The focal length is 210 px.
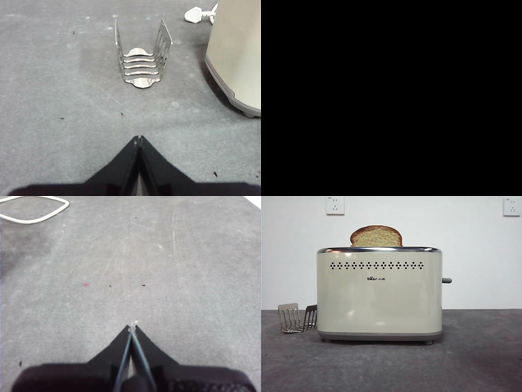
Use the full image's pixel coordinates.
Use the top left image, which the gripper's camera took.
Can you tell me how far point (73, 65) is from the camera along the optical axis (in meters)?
0.35

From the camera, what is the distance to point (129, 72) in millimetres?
330

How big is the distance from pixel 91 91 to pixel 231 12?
200mm

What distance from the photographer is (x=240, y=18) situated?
0.709 ft

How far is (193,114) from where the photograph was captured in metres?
0.26

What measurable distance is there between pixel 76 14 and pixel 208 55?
36.1 centimetres

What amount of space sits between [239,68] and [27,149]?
244 millimetres

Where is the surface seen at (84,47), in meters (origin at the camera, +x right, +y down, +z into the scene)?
(-0.086, -0.093, 0.395)

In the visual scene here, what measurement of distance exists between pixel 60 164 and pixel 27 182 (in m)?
0.03

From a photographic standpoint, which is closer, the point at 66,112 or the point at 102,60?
the point at 66,112

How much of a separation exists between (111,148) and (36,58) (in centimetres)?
23.5

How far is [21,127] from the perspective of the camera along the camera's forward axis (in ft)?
0.82

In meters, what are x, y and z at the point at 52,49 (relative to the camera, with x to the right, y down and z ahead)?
(-0.144, -0.090, 0.393)

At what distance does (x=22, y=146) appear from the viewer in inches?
9.07

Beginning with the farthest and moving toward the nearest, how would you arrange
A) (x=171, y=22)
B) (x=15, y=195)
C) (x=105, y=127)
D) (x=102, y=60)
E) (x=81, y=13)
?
(x=81, y=13) > (x=171, y=22) > (x=102, y=60) > (x=105, y=127) > (x=15, y=195)

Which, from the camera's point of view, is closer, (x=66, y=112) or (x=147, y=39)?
(x=66, y=112)

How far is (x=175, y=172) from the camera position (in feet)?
0.28

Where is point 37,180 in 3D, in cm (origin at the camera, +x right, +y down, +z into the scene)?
(-8.7, 7.8, 20.0)

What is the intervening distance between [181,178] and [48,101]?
0.24m

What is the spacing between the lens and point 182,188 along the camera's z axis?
54mm

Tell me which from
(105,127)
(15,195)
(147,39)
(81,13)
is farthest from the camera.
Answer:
(81,13)

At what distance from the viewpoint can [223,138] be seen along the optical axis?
0.23 m

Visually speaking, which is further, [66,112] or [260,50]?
[66,112]
